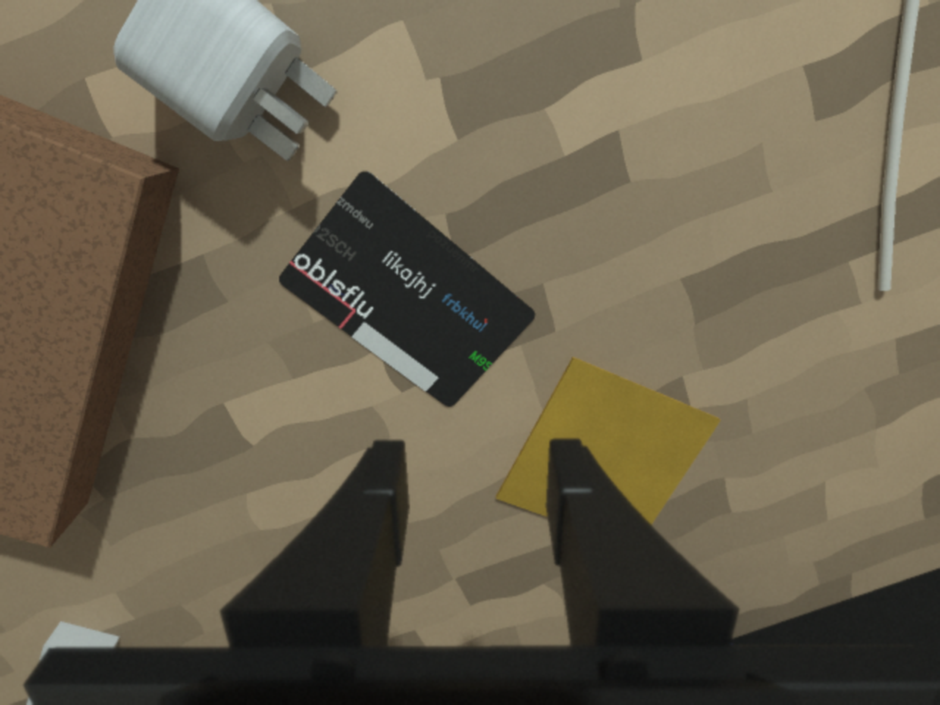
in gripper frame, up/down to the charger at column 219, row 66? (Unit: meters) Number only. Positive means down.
-0.070

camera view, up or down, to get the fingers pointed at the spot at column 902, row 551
down

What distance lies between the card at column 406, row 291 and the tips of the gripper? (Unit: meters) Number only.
0.128

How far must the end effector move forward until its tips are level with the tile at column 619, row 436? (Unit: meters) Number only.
0.125

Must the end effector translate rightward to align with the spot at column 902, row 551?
yes

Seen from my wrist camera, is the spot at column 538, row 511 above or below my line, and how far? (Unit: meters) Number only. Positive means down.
0.112

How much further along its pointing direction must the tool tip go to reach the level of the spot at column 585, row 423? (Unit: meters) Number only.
0.124

